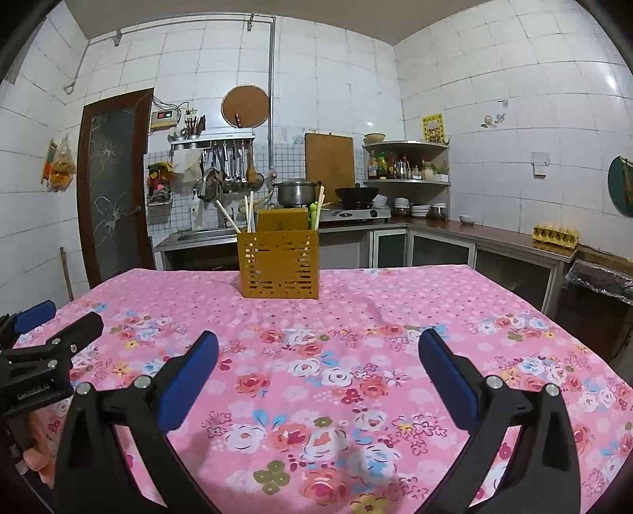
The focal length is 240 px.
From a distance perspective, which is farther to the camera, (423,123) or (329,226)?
(423,123)

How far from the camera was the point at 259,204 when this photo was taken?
1.673 m

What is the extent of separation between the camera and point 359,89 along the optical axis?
1812 millimetres

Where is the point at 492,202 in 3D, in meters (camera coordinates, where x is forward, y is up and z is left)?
(1.419, 0.420, -1.291)

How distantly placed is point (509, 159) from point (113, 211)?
2847 mm

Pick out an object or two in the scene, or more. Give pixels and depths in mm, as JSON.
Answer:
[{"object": "stove", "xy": [356, 213], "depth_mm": 1471}]

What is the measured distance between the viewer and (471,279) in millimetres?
497

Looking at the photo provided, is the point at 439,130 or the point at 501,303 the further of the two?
the point at 439,130

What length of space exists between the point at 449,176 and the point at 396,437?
207.5 centimetres

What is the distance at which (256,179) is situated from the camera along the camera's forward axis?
5.242ft

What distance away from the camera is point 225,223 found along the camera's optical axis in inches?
59.84

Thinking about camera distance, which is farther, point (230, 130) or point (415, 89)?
point (415, 89)

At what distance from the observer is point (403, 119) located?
2.062 m

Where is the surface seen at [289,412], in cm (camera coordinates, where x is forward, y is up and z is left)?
(19.4, -14.2, 2.6)

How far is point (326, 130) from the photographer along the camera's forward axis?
1793 millimetres

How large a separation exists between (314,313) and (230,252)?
3.111 ft

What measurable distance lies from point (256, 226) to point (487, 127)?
184.5cm

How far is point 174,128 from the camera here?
1.314 metres
